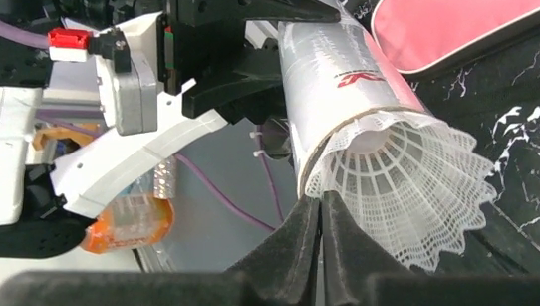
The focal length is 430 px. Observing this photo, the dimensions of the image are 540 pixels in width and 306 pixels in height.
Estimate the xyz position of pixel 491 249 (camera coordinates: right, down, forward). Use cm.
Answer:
(21.0, 9.2, 38.6)

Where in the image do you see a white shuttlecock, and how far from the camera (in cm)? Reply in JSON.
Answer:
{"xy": [410, 178], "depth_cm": 18.8}

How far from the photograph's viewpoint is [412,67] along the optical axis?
419mm

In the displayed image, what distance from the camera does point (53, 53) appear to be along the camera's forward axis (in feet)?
0.842

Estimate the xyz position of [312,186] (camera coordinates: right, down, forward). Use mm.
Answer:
(15, 12, 150)

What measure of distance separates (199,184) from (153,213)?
0.372 ft

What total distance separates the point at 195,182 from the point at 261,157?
194mm

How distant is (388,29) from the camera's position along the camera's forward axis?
44.2cm

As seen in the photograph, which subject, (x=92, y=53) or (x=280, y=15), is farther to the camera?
(x=280, y=15)

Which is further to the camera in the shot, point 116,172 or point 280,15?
point 116,172

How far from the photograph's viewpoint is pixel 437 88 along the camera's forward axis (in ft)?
1.378

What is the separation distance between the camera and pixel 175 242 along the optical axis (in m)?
0.855

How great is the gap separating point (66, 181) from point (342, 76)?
0.406 meters

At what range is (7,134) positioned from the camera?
0.392 meters

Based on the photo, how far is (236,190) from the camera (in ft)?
2.282

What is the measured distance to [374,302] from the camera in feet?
0.105

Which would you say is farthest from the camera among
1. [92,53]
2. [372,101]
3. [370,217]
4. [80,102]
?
[80,102]
